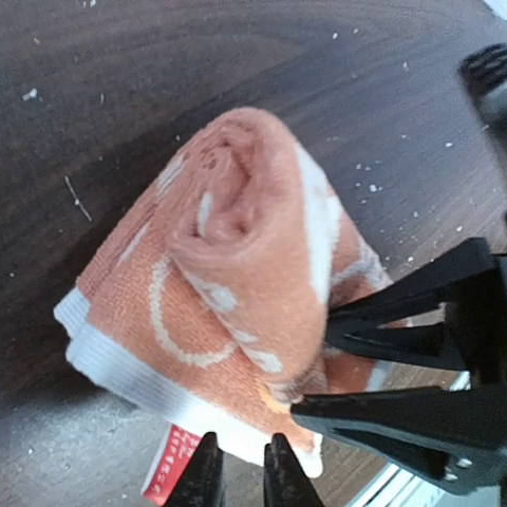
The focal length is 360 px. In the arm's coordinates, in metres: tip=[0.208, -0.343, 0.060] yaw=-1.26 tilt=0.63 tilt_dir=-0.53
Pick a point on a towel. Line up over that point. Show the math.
Towel: pixel (194, 316)
Where the gripper would land: (203, 410)
Gap right in the picture ≈ -0.006 m
Gap up in the picture ≈ 0.037 m
Picture right, in the arm's axes = (cos(yaw), sin(yaw)) = (cos(-1.26), sin(-1.26)) = (0.306, -0.952)
Picture up, in the arm's axes = (-sin(yaw), cos(yaw)) = (0.952, 0.306)
Move = gap right * picture right + gap up * picture up = -0.006 * (0.306, -0.952) + 0.037 * (0.952, 0.306) = (0.033, 0.017) m
Goal = tip + move = (0.208, -0.343) + (0.033, 0.017) = (0.241, -0.326) m
Length of the move = sqrt(0.033^2 + 0.017^2) = 0.037 m
Lined up before moving (within 0.02 m)? 0.037 >= 0.02, so no
